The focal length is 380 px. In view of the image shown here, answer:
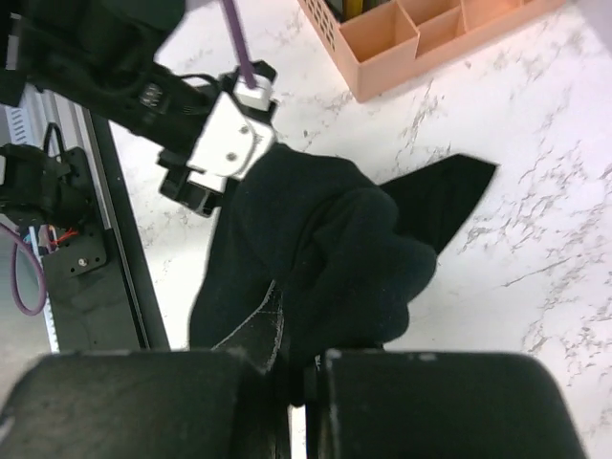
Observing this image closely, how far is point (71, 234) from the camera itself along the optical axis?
1.775 feet

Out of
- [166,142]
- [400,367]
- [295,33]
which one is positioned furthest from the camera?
[295,33]

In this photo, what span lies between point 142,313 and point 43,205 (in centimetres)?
18.5

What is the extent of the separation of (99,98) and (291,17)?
1.396ft

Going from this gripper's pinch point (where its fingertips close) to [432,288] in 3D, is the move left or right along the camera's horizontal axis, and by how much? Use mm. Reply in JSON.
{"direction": "right", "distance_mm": 163}

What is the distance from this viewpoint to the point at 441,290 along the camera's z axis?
0.47 metres

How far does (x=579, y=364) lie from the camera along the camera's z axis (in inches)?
16.83

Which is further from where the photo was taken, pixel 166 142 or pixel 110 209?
pixel 110 209

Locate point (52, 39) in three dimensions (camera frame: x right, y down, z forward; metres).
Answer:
(-0.148, -0.112, 0.218)

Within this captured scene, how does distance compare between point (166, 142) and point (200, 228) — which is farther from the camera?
point (200, 228)

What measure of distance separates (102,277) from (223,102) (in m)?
0.40

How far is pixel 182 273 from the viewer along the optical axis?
0.52 m

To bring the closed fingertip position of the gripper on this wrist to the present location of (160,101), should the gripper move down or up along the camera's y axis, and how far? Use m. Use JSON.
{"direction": "up", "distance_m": 0.116}

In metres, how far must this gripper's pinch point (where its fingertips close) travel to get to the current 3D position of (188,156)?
0.20

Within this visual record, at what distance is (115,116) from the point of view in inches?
10.85

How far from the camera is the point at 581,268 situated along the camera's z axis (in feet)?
1.47

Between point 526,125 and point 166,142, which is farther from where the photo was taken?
point 526,125

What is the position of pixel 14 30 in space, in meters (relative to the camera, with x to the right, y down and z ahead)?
(-0.169, -0.117, 0.217)

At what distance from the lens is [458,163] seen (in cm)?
49.4

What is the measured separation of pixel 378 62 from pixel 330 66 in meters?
0.12

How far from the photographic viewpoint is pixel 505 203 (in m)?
0.48

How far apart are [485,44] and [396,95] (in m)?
0.15

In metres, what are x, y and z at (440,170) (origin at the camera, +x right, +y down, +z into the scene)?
(0.180, -0.079, 0.494)

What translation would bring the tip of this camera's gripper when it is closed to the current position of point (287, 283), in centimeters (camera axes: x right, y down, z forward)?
(-0.4, -0.2, -1.8)

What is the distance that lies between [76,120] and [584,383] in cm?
79.1

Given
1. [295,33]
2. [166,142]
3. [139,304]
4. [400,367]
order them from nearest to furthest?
[400,367]
[166,142]
[139,304]
[295,33]

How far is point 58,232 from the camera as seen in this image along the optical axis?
54.6cm
